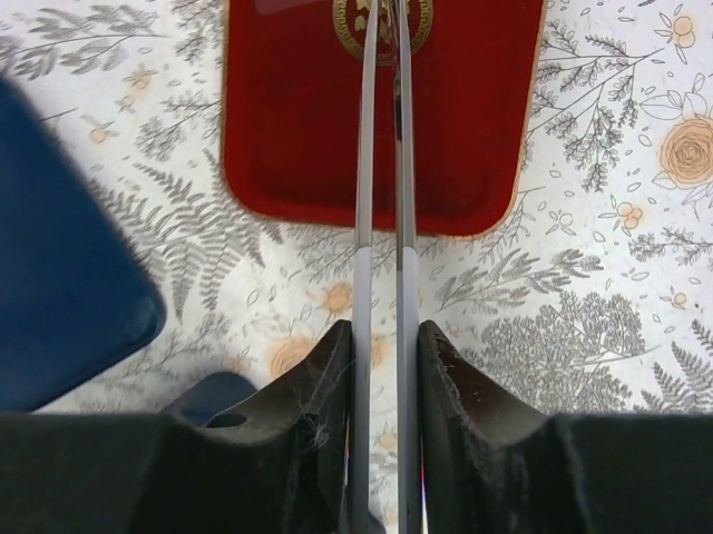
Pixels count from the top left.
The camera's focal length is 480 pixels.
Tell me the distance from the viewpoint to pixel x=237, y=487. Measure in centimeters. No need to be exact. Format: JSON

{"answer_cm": 5}

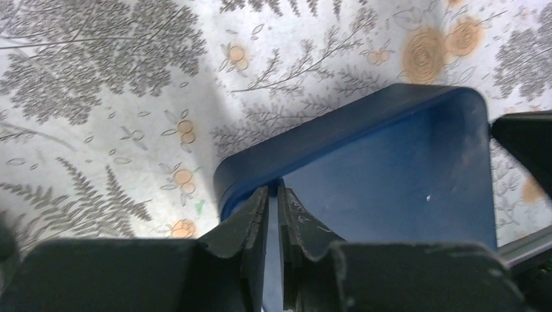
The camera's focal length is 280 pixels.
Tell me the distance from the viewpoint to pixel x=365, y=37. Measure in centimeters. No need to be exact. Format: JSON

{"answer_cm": 21}

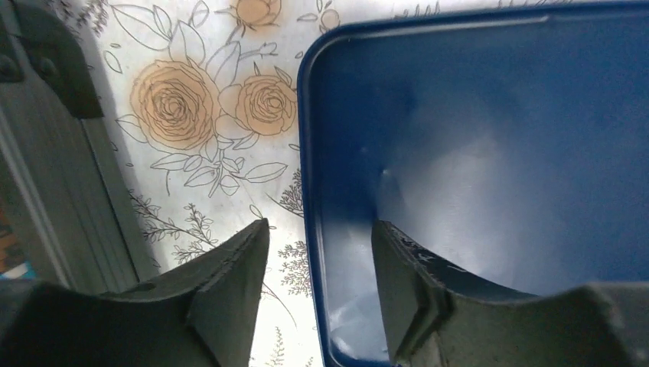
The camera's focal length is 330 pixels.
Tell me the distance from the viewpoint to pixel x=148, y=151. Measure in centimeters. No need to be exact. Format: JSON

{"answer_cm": 15}

